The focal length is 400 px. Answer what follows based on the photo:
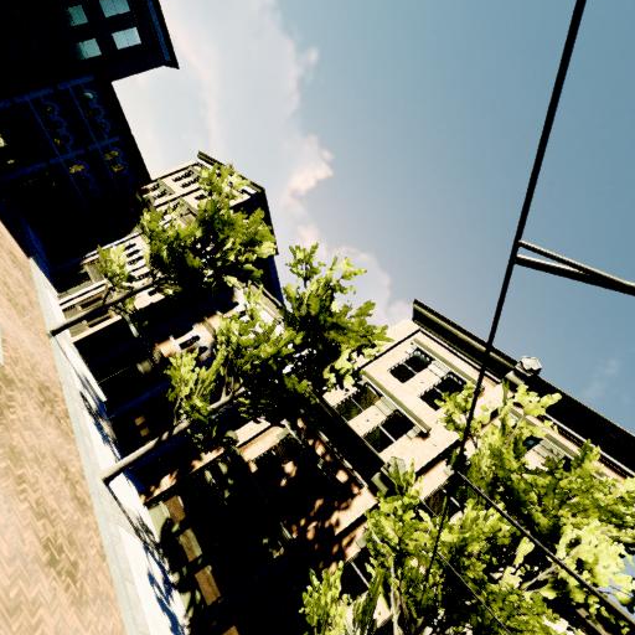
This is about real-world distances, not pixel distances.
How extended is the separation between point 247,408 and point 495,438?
312 inches

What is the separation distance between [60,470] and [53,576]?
3288mm

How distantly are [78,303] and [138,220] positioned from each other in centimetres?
1024

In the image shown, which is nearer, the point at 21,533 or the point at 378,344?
the point at 21,533

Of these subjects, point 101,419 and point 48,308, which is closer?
point 101,419

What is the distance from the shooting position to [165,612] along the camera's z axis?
10061 mm

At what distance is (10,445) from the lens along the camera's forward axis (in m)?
7.42

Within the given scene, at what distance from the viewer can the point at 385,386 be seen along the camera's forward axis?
56.3 ft

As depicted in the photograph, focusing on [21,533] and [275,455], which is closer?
[21,533]

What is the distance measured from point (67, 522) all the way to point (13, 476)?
1800 millimetres

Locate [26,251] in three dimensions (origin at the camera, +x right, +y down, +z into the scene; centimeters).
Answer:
(-1632, -365, 2123)

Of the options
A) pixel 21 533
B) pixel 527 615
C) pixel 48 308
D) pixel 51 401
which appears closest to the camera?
pixel 21 533

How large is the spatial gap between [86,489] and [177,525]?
15.3 feet

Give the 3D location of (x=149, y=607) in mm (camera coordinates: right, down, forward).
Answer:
(-4186, 7224, 9190)

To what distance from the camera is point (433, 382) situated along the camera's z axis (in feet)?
55.9

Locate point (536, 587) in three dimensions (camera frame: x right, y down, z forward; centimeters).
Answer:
(418, 522, 771)

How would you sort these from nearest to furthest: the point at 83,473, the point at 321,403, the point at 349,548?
1. the point at 83,473
2. the point at 349,548
3. the point at 321,403

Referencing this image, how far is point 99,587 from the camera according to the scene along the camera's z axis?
7.67m

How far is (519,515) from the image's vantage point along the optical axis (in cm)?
811

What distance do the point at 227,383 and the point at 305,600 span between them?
7.94 meters

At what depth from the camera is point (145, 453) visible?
463 inches

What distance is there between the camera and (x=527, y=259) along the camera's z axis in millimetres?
2034

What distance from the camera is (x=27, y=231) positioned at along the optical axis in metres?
24.8
